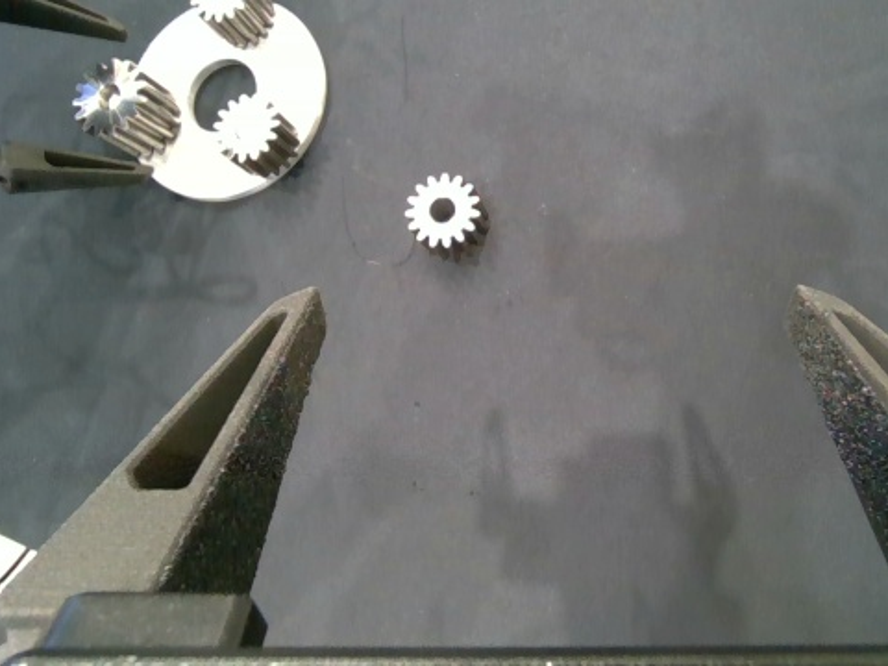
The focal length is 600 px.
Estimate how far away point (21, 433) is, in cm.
38.5
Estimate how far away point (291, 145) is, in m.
0.356
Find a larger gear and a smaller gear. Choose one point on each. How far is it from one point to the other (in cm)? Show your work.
Larger gear: at (128, 111), depth ~ 35.4 cm
Smaller gear: at (448, 219), depth ~ 33.4 cm
Gap in the image plane ~ 20.4 cm
Depth gap = 35.4 - 33.4 = 2.0 cm
Total distance = sqrt(gap in the image plane**2 + depth gap**2) = sqrt(20.4**2 + 2.0**2) = 20.5 cm
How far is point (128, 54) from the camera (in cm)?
41.0
